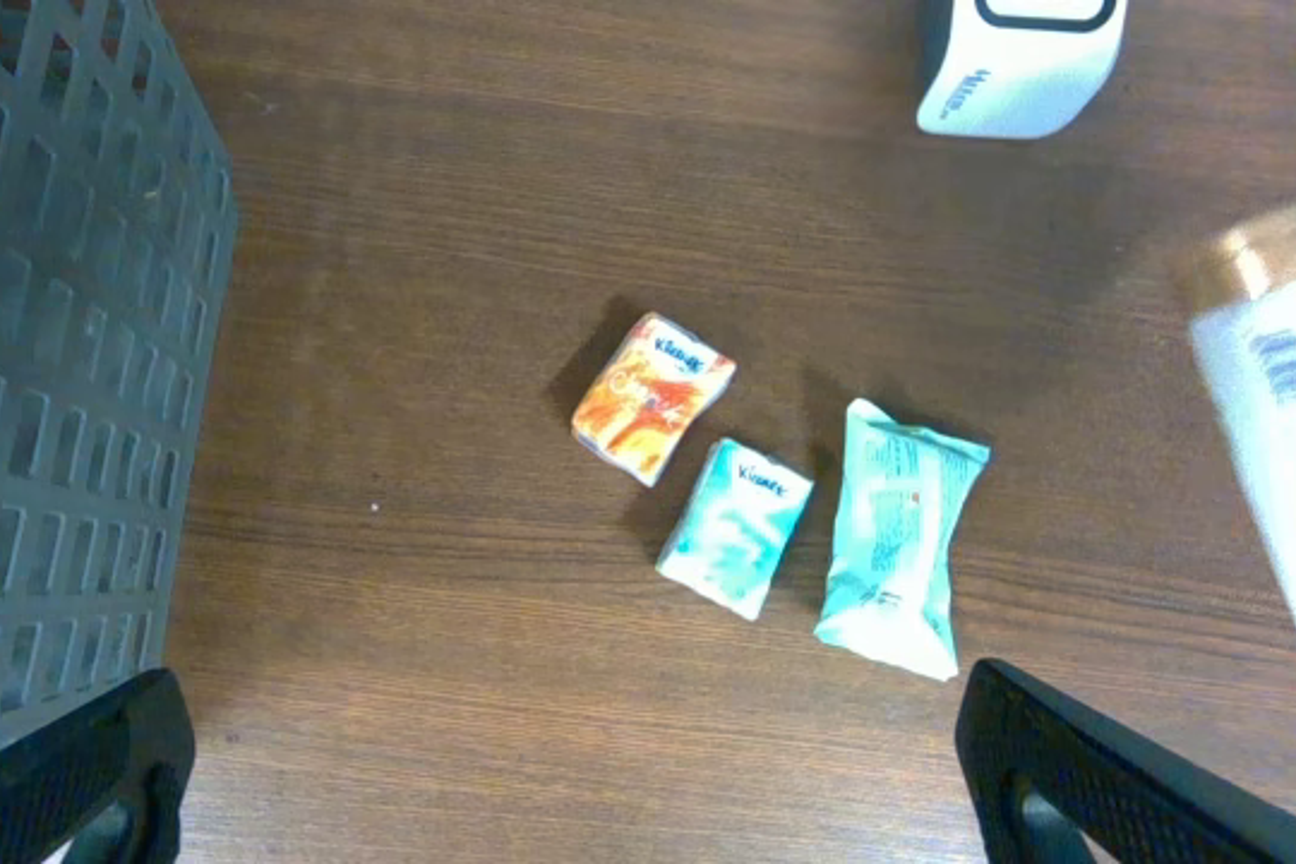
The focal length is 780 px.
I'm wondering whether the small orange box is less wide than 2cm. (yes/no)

No.

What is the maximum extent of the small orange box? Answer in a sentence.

Measured along its longest side, the small orange box is about 8cm.

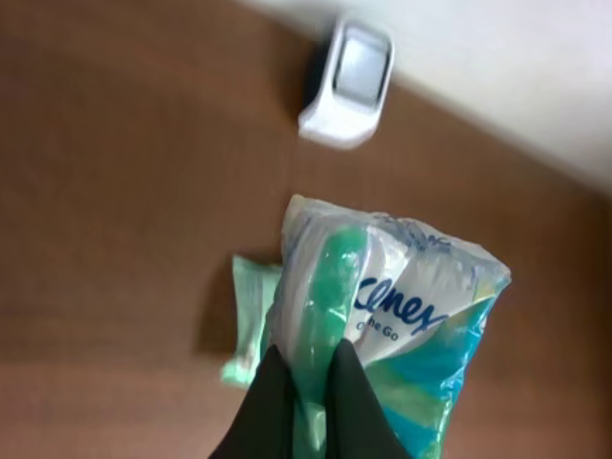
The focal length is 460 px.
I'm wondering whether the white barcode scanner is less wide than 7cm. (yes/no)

No.

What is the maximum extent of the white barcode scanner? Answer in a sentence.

Measured along its longest side, the white barcode scanner is about 15cm.

